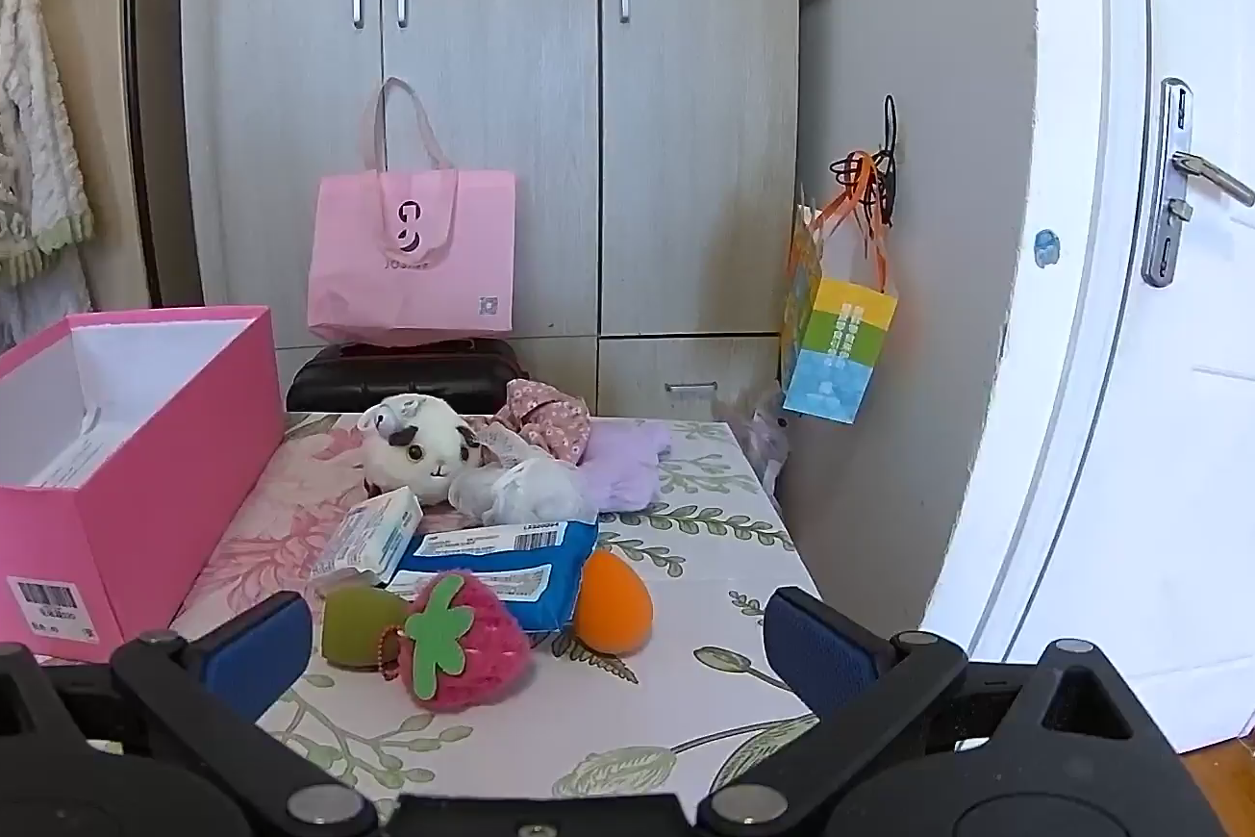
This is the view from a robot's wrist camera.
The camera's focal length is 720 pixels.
the white plush toy at pixel (419, 445) real width - 7.4 cm
the white plush toy at pixel (419, 445) ↔ the purple plush at pixel (617, 472) distance - 12.5 cm
estimated 3D distance, the pink bag at pixel (414, 250) to the pink box at pixel (147, 472) - 77.9 cm
